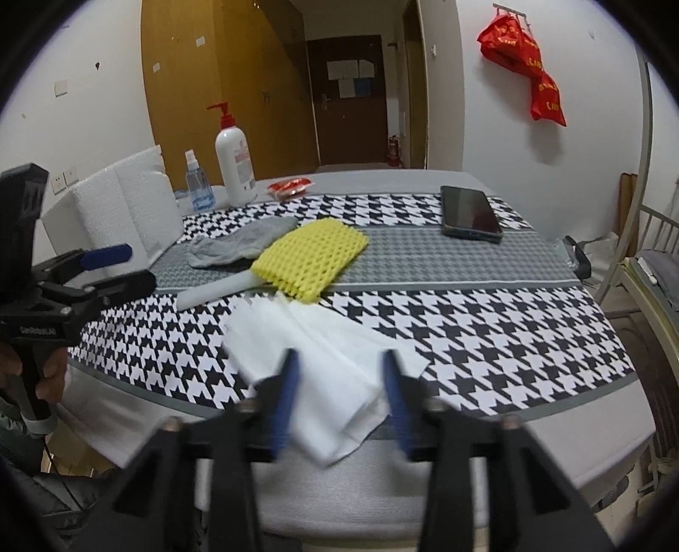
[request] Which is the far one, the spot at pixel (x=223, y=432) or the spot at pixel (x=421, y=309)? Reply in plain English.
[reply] Of the spot at pixel (x=223, y=432) and the spot at pixel (x=421, y=309), the camera is farther from the spot at pixel (x=421, y=309).
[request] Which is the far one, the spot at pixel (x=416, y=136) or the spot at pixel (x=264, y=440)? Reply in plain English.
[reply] Of the spot at pixel (x=416, y=136) and the spot at pixel (x=264, y=440), the camera is farther from the spot at pixel (x=416, y=136).
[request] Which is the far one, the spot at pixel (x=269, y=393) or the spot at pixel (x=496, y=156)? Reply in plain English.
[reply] Of the spot at pixel (x=269, y=393) and the spot at pixel (x=496, y=156), the camera is farther from the spot at pixel (x=496, y=156).
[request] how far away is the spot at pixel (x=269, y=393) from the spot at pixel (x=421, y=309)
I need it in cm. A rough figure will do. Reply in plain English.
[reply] The spot at pixel (x=421, y=309) and the spot at pixel (x=269, y=393) sit about 15 cm from each other.
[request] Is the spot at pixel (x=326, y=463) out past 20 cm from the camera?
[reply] no
